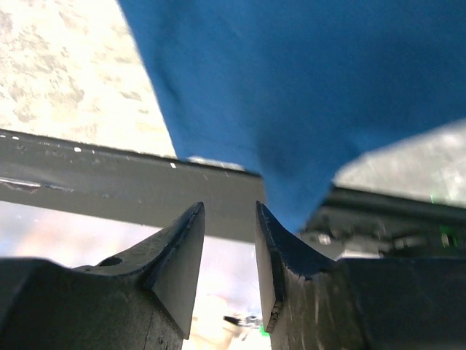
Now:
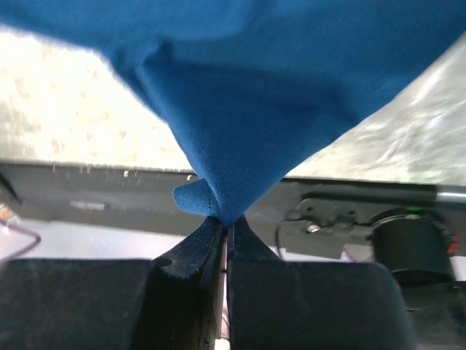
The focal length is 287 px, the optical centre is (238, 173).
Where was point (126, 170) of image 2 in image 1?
[78, 145]
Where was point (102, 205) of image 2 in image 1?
[37, 184]
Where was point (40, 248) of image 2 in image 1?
out of view
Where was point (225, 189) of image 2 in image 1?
moved
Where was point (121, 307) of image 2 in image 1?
on the gripper
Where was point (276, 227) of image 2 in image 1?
hidden
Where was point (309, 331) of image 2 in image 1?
on the gripper
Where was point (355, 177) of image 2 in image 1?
[393, 189]
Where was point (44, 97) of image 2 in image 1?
out of view
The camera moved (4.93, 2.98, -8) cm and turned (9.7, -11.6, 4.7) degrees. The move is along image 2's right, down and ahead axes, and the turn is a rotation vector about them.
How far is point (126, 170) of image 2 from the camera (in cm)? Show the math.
Same point in image 1: (78, 145)
Lens distortion: small
With the camera's turn undone = (78, 145) rotated by (-9.7, 11.6, -4.7) degrees = (148, 204)
Disparity in y = 204 − 170 = 34 px
Pixels from centre = 204 − 173 = 31 px
Depth = (focal length × move down − pixels from centre × move ahead) / disparity = (287 × 2.98 − 31 × (-8)) / 34 = (855.26 − (-248)) / 34 = 1103.26 / 34 = 32.4 cm
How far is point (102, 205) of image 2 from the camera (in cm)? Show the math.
Same point in image 1: (37, 184)
Lens distortion: small
With the camera's turn undone = (37, 184) rotated by (-9.7, 11.6, -4.7) degrees = (113, 243)
Disparity in y = 243 − 205 = 38 px
Pixels from centre = 243 − 173 = 70 px
Depth = (focal length × move down − pixels from centre × move ahead) / disparity = (287 × 2.98 − 70 × (-8)) / 38 = (855.26 − (-560)) / 38 = 1415.26 / 38 = 37.2 cm
